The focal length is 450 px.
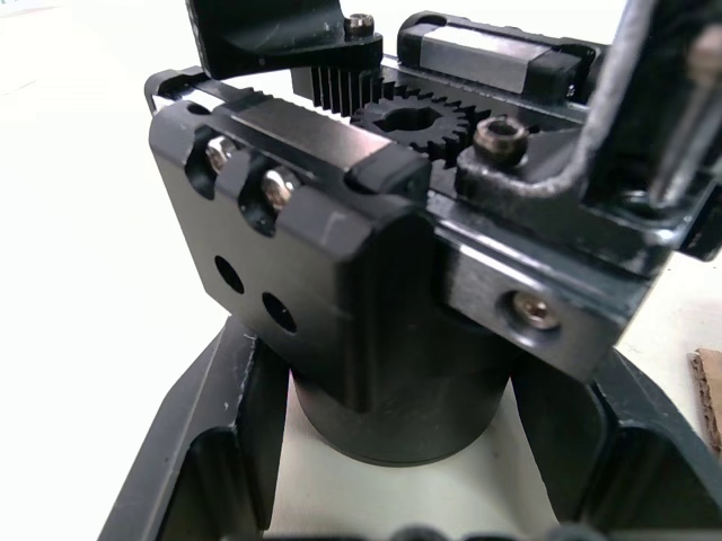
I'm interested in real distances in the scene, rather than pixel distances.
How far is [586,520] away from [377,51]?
0.083m

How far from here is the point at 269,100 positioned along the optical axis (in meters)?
0.062

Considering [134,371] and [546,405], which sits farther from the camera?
[134,371]

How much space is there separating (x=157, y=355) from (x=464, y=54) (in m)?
0.092

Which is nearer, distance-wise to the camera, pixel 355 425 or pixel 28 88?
pixel 355 425

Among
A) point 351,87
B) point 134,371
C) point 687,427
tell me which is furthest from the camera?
point 134,371

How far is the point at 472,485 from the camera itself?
0.279 ft

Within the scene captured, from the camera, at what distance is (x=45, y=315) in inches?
4.48

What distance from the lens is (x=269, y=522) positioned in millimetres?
68

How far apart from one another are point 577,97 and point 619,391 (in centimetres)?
4.5

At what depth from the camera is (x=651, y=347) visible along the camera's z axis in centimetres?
10.6

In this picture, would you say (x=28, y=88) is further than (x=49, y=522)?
Yes

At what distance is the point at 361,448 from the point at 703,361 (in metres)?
0.079

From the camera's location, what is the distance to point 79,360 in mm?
105

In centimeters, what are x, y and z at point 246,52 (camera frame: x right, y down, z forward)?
(-1.8, -3.4, 7.0)

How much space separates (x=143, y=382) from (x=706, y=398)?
124 millimetres

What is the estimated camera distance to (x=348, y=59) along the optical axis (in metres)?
0.077

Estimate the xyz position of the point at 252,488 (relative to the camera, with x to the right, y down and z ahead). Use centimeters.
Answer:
(-1.5, 3.2, 6.3)

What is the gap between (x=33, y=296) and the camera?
11.8 cm

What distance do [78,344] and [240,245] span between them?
0.078 metres

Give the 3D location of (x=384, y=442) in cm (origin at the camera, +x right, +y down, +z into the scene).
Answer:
(0.4, 3.1, 7.8)

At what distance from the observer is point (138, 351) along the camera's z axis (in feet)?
0.350

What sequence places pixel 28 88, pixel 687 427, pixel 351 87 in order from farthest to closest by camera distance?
1. pixel 28 88
2. pixel 351 87
3. pixel 687 427
